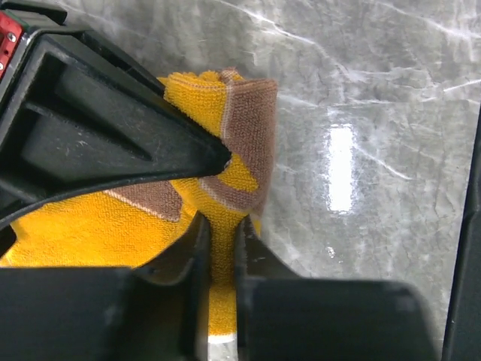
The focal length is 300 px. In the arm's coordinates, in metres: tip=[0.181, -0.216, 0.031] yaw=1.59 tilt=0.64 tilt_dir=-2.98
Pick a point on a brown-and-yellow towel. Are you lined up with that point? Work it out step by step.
Brown-and-yellow towel: at (74, 233)
Spot straight below the gripper: (234, 202)
Error right in the picture ~ -0.098 m
Error up in the picture ~ -0.021 m
Picture right, in the arm's axes = (cos(yaw), sin(yaw)) = (cos(1.59), sin(1.59)) = (-0.019, 1.000)
Picture up, in the arm's axes = (-sin(yaw), cos(yaw)) = (-1.000, -0.019)
Move = error right * picture right + error up * picture up = -0.098 * (-0.019, 1.000) + (-0.021) * (-1.000, -0.019) = (0.023, -0.098) m
Target = tip + move = (0.181, -0.216) + (0.023, -0.098) = (0.204, -0.314) m
Length of the move = sqrt(0.023**2 + (-0.098)**2) = 0.101 m
Lined up (within 0.02 m)? 0.101 >= 0.02, so no
